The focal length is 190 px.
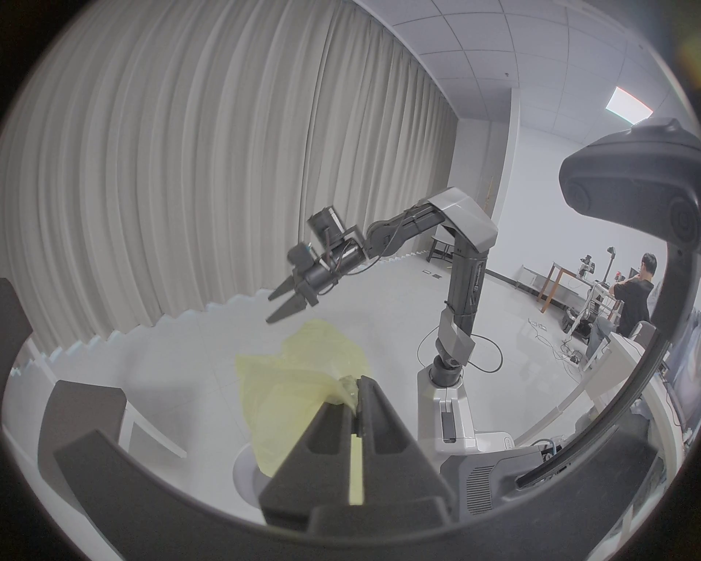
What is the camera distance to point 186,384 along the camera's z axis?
0.689 meters

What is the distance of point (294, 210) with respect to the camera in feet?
4.570

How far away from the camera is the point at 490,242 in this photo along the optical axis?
331 millimetres

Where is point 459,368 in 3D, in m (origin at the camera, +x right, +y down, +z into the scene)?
(0.287, 0.232, 0.434)

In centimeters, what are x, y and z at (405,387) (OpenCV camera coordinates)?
(29.4, 57.0, 91.8)

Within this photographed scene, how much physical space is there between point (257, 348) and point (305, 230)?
99.8cm

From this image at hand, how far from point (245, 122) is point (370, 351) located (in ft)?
5.384

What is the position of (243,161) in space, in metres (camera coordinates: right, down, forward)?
(-0.678, -0.754, 0.994)

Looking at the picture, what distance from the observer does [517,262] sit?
2.507 meters

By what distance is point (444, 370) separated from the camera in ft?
1.457

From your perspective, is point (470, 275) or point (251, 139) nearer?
point (470, 275)

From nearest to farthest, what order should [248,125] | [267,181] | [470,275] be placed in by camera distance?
1. [470,275]
2. [248,125]
3. [267,181]

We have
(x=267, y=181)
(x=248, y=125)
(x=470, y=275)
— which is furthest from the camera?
(x=267, y=181)

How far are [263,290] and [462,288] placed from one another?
4.960 feet

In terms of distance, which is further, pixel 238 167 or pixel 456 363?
pixel 238 167

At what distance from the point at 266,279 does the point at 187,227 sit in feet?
2.379

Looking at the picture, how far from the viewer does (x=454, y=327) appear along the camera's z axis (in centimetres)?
41.6

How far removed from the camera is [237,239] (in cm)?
120.7

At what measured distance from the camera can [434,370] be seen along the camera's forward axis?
0.475m

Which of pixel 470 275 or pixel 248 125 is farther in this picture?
pixel 248 125

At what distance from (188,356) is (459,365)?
4.184ft

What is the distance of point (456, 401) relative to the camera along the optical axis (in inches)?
16.41

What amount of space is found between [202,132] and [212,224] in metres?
0.575
